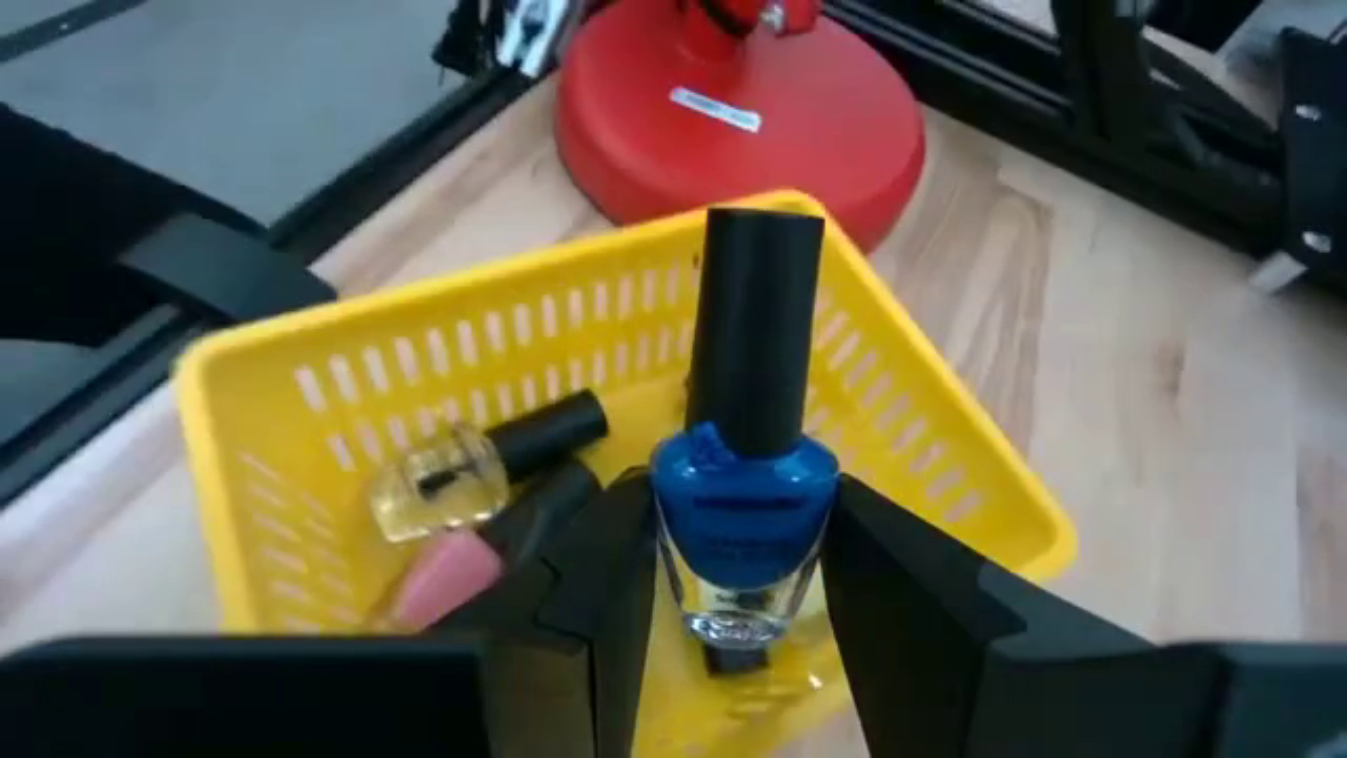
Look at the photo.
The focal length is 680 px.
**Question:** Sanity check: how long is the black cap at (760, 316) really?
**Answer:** 3cm

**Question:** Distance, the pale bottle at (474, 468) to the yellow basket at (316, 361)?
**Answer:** 5cm

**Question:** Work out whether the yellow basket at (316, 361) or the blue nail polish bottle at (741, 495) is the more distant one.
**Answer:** the yellow basket

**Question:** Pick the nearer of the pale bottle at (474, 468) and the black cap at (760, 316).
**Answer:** the black cap

